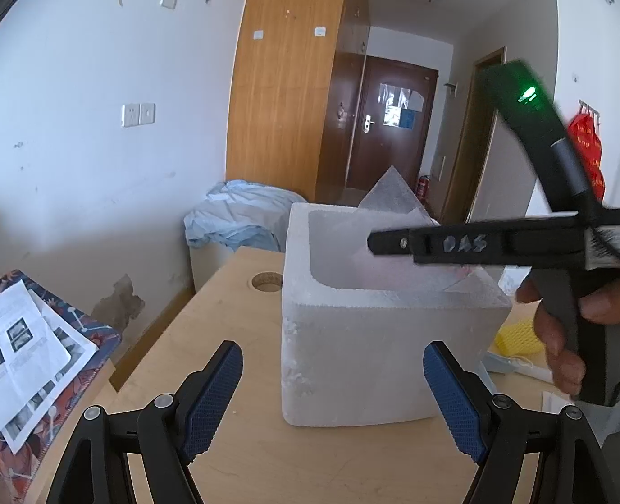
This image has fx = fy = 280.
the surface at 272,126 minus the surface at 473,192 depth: -91 cm.
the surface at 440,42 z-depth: 274 cm.
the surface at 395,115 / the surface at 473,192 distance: 172 cm.
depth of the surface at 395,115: 341 cm.
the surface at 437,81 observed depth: 303 cm.
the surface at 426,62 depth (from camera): 295 cm.
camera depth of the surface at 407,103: 329 cm.
